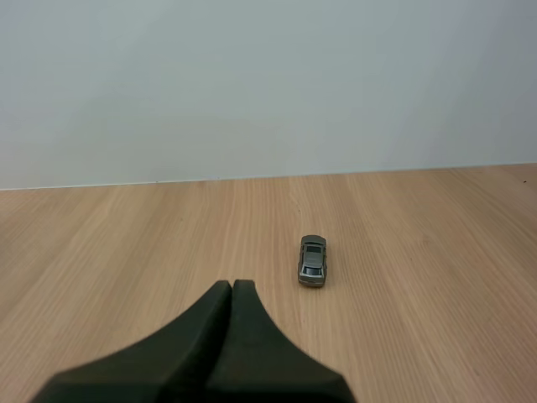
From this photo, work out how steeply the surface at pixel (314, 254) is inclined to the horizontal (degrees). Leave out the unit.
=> 3
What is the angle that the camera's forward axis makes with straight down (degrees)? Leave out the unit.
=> 58
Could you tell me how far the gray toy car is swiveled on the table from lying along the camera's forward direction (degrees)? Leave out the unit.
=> 10
